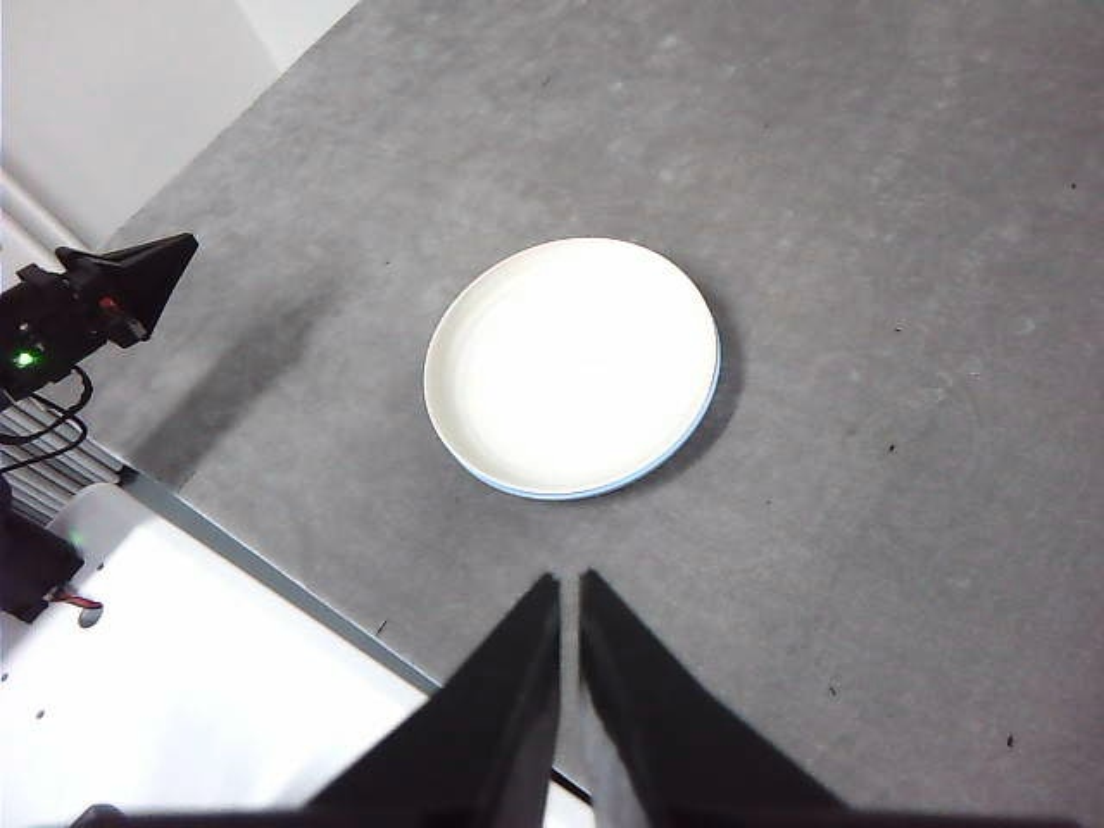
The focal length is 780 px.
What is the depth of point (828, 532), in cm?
44.3
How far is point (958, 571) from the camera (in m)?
0.415
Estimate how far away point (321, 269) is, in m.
0.682
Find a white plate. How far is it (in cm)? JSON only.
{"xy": [573, 363], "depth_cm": 54.4}
